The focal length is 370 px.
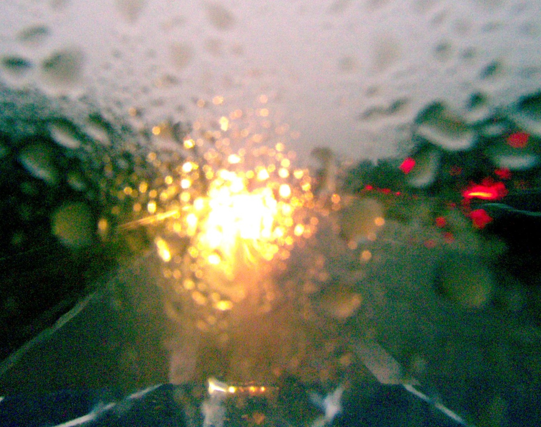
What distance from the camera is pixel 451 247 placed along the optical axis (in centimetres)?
1050

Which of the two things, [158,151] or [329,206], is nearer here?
[329,206]

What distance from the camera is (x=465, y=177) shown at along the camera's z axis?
70366 millimetres

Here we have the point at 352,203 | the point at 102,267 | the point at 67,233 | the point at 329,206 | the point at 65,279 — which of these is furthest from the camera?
the point at 329,206

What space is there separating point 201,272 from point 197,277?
4.00 ft

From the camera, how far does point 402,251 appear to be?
35.0 feet

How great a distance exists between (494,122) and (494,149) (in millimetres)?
5208

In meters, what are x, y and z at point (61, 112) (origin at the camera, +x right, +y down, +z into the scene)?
(-12.19, -5.81, 19.54)

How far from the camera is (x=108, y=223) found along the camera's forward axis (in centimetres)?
2633

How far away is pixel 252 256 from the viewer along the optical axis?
10087 millimetres

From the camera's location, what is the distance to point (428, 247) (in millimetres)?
11170

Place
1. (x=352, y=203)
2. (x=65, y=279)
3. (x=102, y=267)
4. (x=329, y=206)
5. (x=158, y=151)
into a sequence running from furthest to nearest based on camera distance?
(x=158, y=151)
(x=329, y=206)
(x=352, y=203)
(x=102, y=267)
(x=65, y=279)

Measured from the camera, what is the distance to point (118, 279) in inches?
294

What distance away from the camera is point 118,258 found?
31.1 ft

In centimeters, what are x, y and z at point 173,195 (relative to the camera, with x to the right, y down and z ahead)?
(-1568, -284, 5631)

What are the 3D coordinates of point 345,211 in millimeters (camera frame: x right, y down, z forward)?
(5454, -187, 29503)

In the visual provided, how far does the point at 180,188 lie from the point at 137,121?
11.8 metres

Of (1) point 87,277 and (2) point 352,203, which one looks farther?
(2) point 352,203

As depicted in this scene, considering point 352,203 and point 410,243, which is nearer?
point 410,243

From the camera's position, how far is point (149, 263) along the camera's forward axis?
9122mm

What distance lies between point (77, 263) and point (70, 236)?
1408 cm

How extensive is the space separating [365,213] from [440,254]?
14.6m

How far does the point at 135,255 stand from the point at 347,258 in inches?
228
